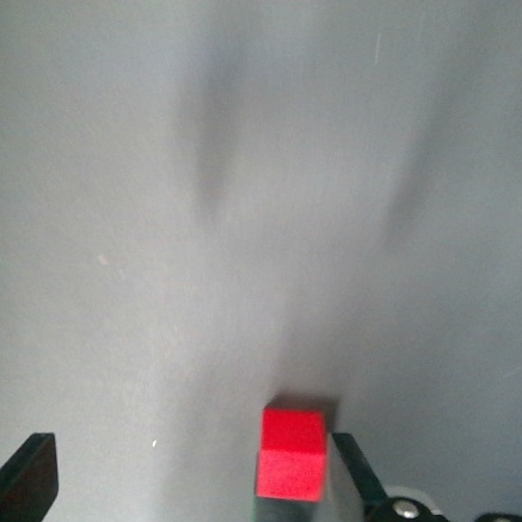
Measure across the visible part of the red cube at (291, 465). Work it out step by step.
Real size ≈ 4.8 cm
Edges: (289, 499), (296, 411)
Size in the image = √((296 - 289)² + (499 - 411)²) = 88 px
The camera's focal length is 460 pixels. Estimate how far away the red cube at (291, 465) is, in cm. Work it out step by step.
Depth = focal length · real size / size in the image = 460 · 4.8 / 88 = 25.1 cm
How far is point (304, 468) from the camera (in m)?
0.243
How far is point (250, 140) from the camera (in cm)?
21.4
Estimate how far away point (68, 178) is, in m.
0.234
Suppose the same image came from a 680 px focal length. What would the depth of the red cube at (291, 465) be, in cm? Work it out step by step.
Depth = focal length · real size / size in the image = 680 · 4.8 / 88 = 37.1 cm
